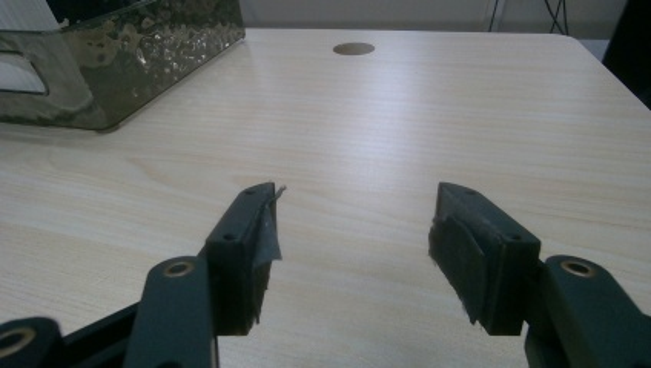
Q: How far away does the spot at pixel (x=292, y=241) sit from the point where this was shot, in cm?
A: 17
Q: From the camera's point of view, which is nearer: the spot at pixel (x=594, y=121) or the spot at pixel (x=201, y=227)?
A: spot at pixel (x=201, y=227)
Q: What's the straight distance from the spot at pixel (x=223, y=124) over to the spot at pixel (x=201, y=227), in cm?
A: 11
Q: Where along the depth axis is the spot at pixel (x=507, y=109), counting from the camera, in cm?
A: 26
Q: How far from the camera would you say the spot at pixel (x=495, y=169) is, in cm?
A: 21
